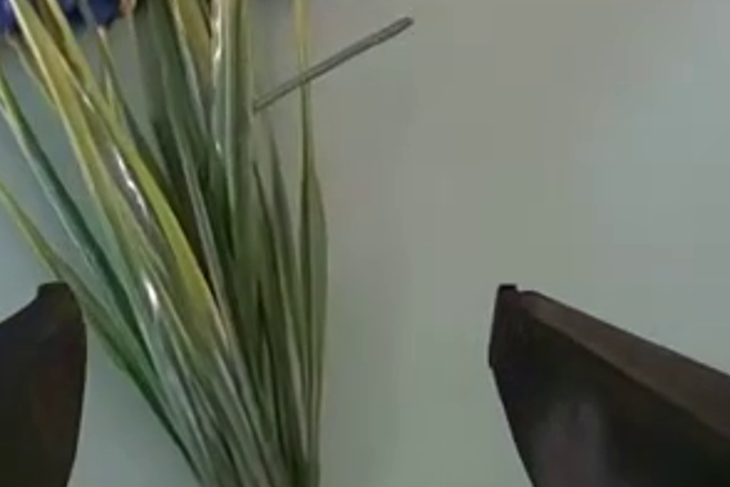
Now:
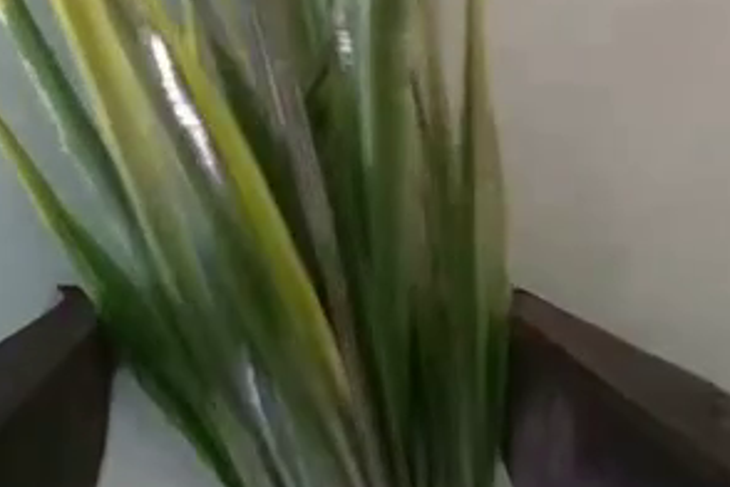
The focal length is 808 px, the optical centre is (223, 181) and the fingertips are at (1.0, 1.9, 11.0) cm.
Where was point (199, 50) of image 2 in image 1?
[135, 149]
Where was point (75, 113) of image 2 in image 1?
[59, 191]
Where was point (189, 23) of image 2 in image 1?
[128, 135]
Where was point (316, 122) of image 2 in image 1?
[202, 184]
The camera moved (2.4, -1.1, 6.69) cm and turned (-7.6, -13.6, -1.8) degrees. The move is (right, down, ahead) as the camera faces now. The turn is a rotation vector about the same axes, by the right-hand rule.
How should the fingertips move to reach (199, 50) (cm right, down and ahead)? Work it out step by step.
Same point in image 1: (135, 149)
Lens distortion: small
Corrected for the turn = (135, 149) rotated by (7.6, 13.6, 1.8) degrees = (331, 40)
Shift in x = 331 − 199 = 132 px
Pixels from centre = 331 − 223 = 108 px
Depth = (focal length × move right − pixels from centre × move ahead) ÷ shift = (808 × 2.4 − 108 × 6.69) ÷ 132 = (1939.2 − 722.52) ÷ 132 = 1216.68 ÷ 132 = 9.2 cm
Right of the camera = (x − centre x) × depth ÷ focal length = (199 − 223) × 9.2 ÷ 808 = -0.3 cm
Down from the camera = (y − centre y) × depth ÷ focal length = (50 − 181) × 9.2 ÷ 808 = -1.5 cm
From the fingertips = (right, down, depth) − fingertips = (-0.3, -1.5, 9.2) − (1.0, 1.9, 11.0) = (-1.3, -3.4, -1.8) cm
Would the fingertips close on that exact spot? no
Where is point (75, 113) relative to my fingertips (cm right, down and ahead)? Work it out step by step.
Same point in image 1: (59, 191)
Lens distortion: small
Corrected for the turn = (59, 191) rotated by (7.6, 13.6, 1.8) degrees = (254, 82)
Shift in x = 254 − 75 = 179 px
Pixels from centre = 254 − 223 = 31 px
Depth = (focal length × move right − pixels from centre × move ahead) ÷ shift = (808 × 2.4 − 31 × 6.69) ÷ 179 = (1939.2 − 207.39) ÷ 179 = 1731.81 ÷ 179 = 9.7 cm
Right of the camera = (x − centre x) × depth ÷ focal length = (75 − 223) × 9.7 ÷ 808 = -1.8 cm
Down from the camera = (y − centre y) × depth ÷ focal length = (113 − 181) × 9.7 ÷ 808 = -0.8 cm
From the fingertips = (right, down, depth) − fingertips = (-1.8, -0.8, 9.7) − (1.0, 1.9, 11.0) = (-2.8, -2.7, -1.3) cm
Would the fingertips close on that exact spot? no
